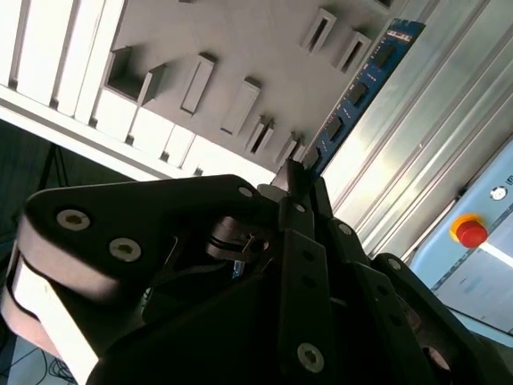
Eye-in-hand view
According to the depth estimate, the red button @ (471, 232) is 37cm from the camera.
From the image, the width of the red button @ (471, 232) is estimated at 3cm.
